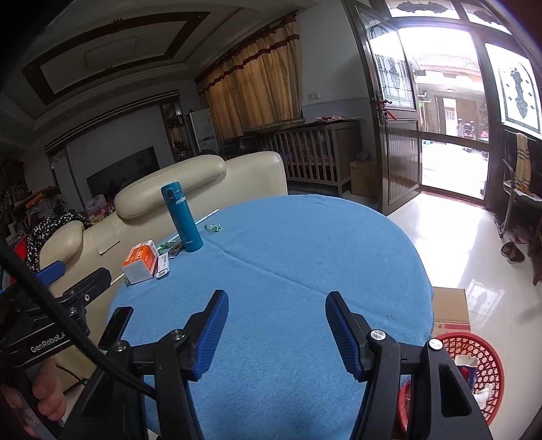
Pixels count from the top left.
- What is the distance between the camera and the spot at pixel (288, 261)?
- 488 millimeters.
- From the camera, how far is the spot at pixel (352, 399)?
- 199 millimeters.
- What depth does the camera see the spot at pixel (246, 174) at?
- 984 millimeters.
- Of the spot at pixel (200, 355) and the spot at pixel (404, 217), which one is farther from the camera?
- The spot at pixel (404, 217).
